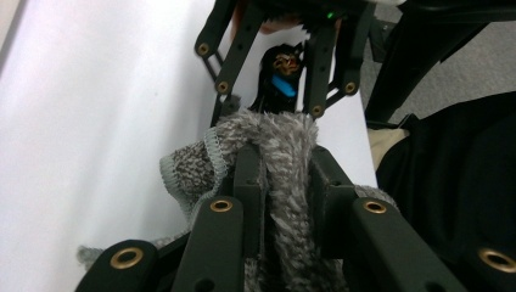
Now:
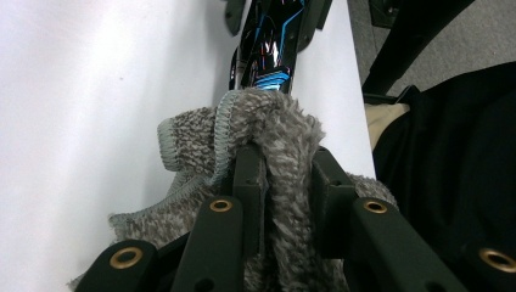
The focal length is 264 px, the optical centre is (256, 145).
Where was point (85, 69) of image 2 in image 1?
[124, 87]
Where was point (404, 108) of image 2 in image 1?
[404, 133]
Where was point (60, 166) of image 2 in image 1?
[98, 166]
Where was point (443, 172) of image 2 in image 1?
[443, 190]
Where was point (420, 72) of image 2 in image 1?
[421, 105]
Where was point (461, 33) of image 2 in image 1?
[459, 70]
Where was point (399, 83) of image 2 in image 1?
[400, 114]
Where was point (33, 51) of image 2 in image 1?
[82, 71]
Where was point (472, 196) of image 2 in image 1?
[472, 212]
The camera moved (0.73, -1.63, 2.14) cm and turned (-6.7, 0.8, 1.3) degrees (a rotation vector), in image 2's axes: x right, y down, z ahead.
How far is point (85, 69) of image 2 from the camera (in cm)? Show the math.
Same point in image 1: (124, 87)
Lens distortion: small
Without the rotation = (124, 87) rotated by (6.7, -0.8, -1.3) degrees = (113, 56)
Parallax in x = 113 − 85 = 28 px
Pixels from centre = 113 − 256 = -143 px
Depth = (focal length × move right − pixels from centre × move ahead) / parallax = (264 × 0.73 − (-143) × 2.14) / 28 = (192.72 − (-306.02)) / 28 = 498.74 / 28 = 17.8 cm
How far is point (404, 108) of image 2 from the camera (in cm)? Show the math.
Same point in image 1: (404, 133)
Lens distortion: small
Without the rotation = (404, 133) rotated by (6.7, -0.8, -1.3) degrees = (400, 99)
Parallax in y = 99 − 108 = -9 px, too small to triangulate
Depth ≈ 34.8 cm
